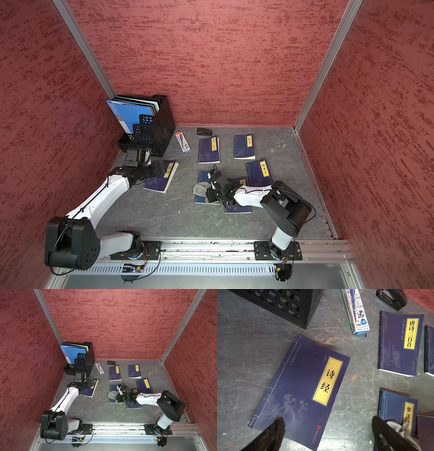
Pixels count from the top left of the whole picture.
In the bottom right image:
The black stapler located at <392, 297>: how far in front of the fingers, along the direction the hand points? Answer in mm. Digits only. 315
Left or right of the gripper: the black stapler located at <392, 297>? right
